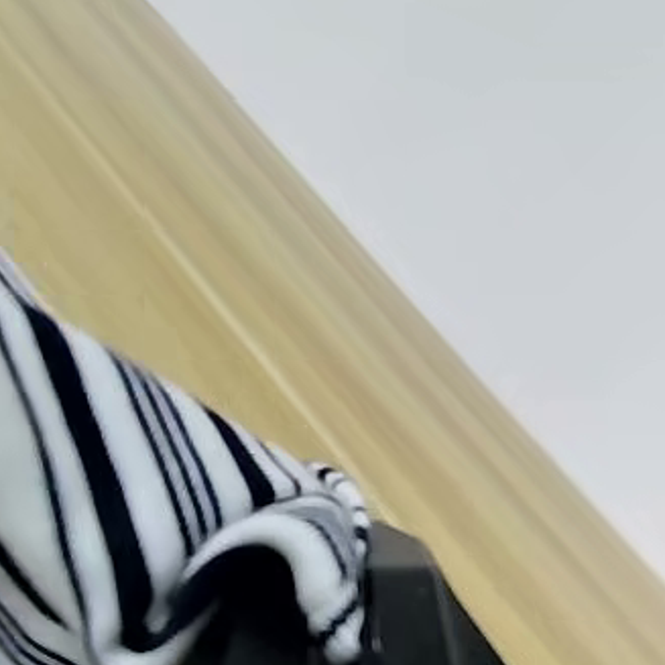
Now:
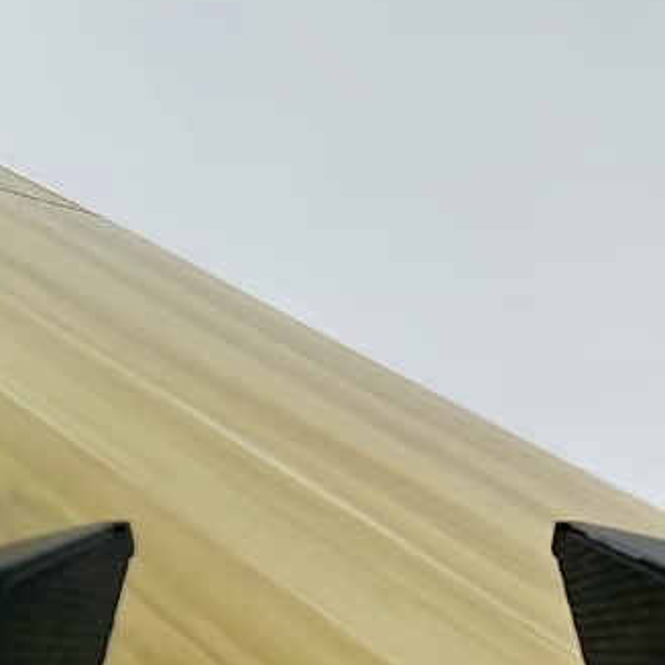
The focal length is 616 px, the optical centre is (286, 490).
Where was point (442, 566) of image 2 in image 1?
hidden
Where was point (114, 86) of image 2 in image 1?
out of view
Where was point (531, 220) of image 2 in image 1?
[660, 219]
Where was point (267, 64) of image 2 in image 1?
out of view
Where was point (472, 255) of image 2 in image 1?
[576, 234]
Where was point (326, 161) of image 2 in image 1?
[451, 52]
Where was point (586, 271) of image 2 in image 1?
out of view
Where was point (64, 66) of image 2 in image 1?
out of view
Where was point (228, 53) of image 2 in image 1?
out of view
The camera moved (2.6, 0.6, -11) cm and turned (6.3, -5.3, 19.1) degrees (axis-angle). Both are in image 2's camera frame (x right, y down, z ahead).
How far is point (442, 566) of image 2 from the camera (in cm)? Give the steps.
Same point in image 1: hidden, so can't triangulate
Depth: about 39.3 cm
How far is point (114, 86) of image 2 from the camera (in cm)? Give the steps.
Same point in image 1: out of view, so can't triangulate
Depth: about 72.8 cm
